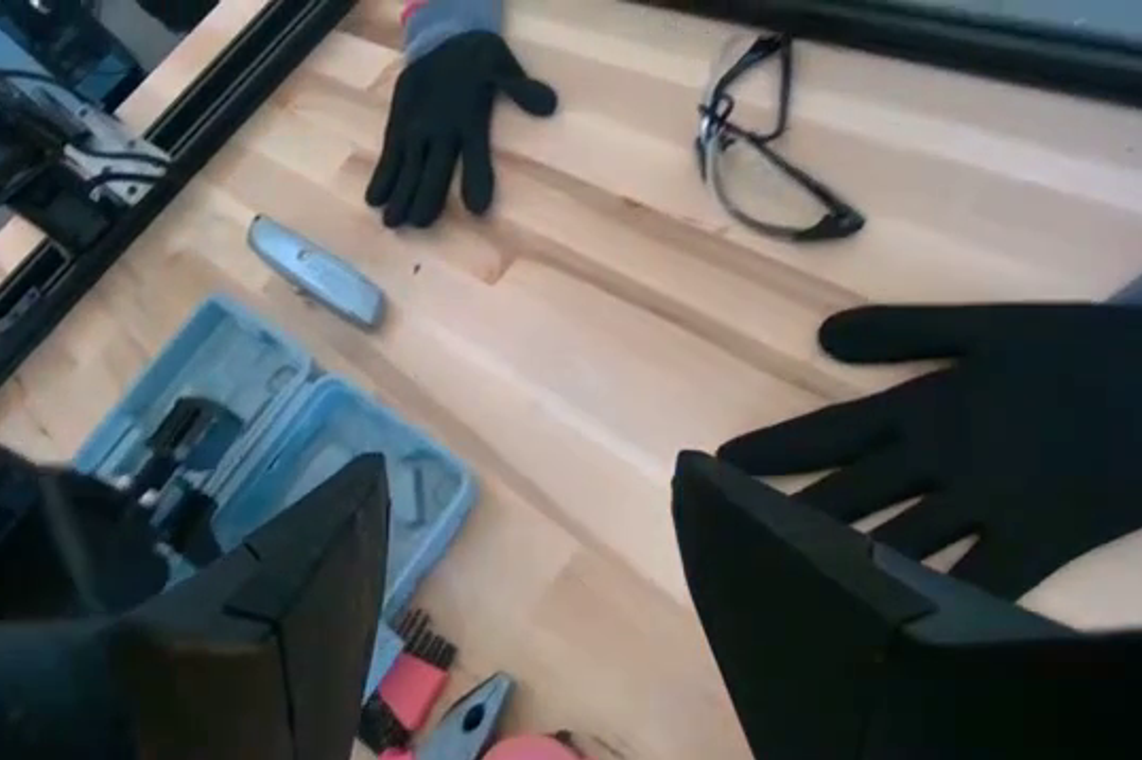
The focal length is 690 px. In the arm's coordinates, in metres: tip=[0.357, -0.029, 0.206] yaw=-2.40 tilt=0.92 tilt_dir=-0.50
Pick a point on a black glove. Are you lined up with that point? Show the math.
Black glove: pixel (1011, 425)
Where the gripper would land, going straight down: (708, 655)
Gap right in the image ≈ 0.130 m
Gap up in the image ≈ 0.076 m
Image right, in the arm's axes = (cos(yaw), sin(yaw)) = (cos(-2.40), sin(-2.40)) = (-0.737, -0.675)
Image up, in the arm's axes = (-sin(yaw), cos(yaw)) = (0.675, -0.737)
Move = gap right * image right + gap up * image up = 0.130 * (-0.737, -0.675) + 0.076 * (0.675, -0.737) = (-0.045, -0.144) m
Goal = tip + move = (0.357, -0.029) + (-0.045, -0.144) = (0.312, -0.173) m
Length of the move = sqrt((-0.045)^2 + (-0.144)^2) = 0.151 m
Lined up (within 0.02 m)? 0.151 >= 0.02, so no
